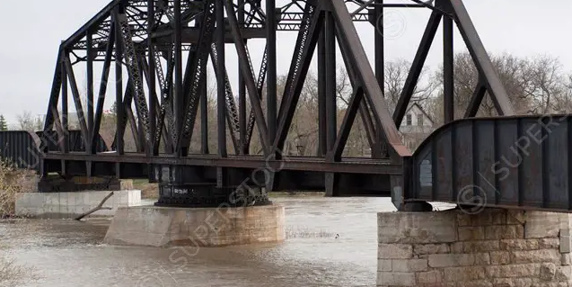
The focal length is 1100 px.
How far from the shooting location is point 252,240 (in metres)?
46.5

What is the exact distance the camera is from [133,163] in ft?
175

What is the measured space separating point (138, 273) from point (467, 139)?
1551cm

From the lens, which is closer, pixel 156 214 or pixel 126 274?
pixel 126 274

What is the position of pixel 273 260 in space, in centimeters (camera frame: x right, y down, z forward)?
(-46, 425, 3989)

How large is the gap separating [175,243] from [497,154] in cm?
2286

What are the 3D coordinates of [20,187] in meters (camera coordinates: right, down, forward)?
(-17.87, 2.96, 73.95)

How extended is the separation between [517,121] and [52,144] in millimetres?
49937

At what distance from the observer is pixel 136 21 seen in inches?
2141

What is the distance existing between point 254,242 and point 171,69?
814 cm

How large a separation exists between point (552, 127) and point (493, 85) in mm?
5870

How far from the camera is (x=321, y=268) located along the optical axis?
36.3 m

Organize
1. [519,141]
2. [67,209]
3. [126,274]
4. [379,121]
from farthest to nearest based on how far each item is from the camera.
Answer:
[67,209] → [126,274] → [379,121] → [519,141]

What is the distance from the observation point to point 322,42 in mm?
32218

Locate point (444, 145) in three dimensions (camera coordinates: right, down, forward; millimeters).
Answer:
(3821, 43, 26514)

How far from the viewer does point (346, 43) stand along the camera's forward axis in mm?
29957

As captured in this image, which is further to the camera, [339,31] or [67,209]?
[67,209]

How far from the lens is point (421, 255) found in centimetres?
2637

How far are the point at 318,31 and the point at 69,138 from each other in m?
38.4

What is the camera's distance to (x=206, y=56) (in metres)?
42.5

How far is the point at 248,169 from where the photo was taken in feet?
131

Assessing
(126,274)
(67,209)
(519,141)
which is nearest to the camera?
(519,141)

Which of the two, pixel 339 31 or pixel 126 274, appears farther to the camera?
pixel 126 274
